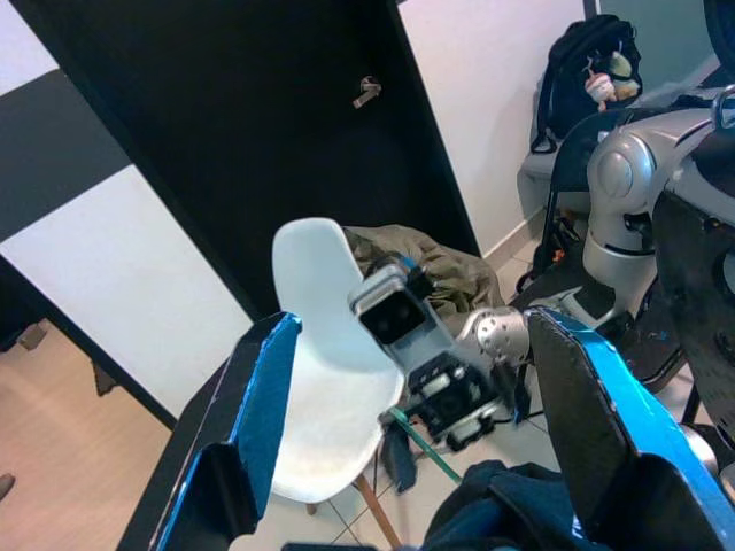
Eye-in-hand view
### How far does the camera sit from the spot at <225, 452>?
0.072 m.

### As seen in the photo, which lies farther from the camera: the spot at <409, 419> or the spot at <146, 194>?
The spot at <146, 194>.

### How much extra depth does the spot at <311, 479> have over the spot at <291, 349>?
0.839 m.

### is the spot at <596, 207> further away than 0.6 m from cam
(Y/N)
N.

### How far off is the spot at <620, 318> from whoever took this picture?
0.401 m.

